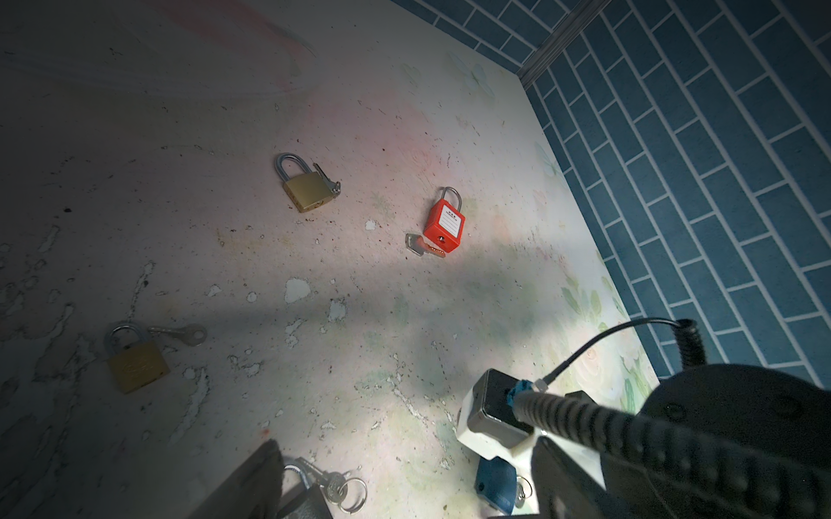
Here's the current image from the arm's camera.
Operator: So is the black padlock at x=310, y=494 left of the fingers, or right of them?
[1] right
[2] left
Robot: 2
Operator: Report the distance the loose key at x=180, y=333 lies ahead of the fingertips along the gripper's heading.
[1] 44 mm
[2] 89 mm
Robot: 2
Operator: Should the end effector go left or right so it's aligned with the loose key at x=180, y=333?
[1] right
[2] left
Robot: 2
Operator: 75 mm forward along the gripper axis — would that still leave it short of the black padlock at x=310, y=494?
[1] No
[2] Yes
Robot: 1
